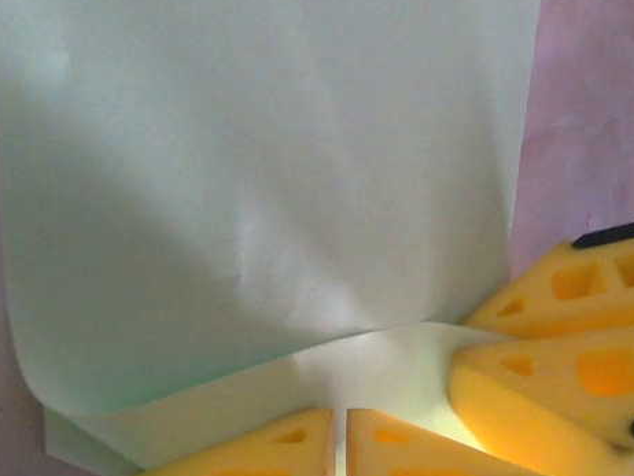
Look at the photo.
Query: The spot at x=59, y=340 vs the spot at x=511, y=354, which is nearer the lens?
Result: The spot at x=59, y=340.
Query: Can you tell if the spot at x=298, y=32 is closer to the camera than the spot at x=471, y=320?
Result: Yep.
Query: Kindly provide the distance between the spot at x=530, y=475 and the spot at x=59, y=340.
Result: ~60 millimetres.
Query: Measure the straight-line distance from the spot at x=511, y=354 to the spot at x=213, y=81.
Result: ~73 millimetres.
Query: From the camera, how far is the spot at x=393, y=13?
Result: ~86 millimetres.
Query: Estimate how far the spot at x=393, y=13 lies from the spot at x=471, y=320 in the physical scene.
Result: ~65 millimetres.
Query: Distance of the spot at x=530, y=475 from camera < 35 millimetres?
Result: Nope.
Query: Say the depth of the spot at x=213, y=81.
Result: ~69 millimetres.
